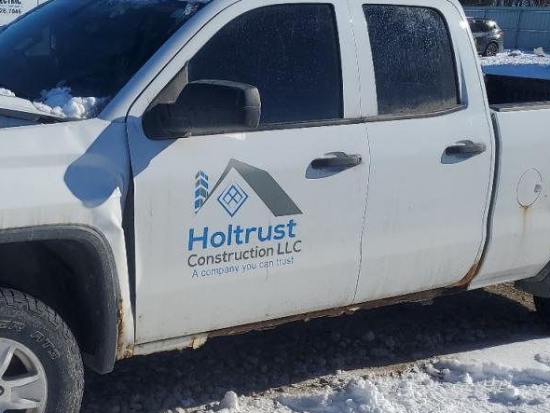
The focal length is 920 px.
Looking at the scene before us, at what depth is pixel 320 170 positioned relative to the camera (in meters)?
4.07

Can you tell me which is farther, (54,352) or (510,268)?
(510,268)

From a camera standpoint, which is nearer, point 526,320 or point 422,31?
point 422,31

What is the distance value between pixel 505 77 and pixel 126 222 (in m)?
3.85

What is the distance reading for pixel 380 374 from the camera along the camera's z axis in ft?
16.1

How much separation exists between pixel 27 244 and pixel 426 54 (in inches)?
86.6

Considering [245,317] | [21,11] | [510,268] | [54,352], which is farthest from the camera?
[21,11]

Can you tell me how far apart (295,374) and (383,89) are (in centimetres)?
153

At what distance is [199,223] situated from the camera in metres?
3.72

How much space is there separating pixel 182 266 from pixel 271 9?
1.22 meters

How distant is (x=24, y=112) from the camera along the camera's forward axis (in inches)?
135

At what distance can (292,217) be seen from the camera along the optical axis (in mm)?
4005

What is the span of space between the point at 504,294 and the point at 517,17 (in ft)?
133

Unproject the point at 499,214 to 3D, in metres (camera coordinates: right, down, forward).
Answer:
(1.14, 0.05, 4.89)

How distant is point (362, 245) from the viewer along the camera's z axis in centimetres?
431

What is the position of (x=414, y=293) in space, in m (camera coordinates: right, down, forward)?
(0.70, 0.44, 4.75)

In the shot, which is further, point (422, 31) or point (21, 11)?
point (21, 11)

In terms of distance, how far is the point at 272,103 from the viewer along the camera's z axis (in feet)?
13.2

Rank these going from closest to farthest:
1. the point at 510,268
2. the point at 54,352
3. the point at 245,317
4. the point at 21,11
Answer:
the point at 54,352 → the point at 245,317 → the point at 510,268 → the point at 21,11

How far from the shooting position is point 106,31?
13.4 ft

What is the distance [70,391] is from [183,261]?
0.69 m

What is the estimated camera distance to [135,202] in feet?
11.6

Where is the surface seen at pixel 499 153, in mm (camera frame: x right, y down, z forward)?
(1115, -263, 4801)
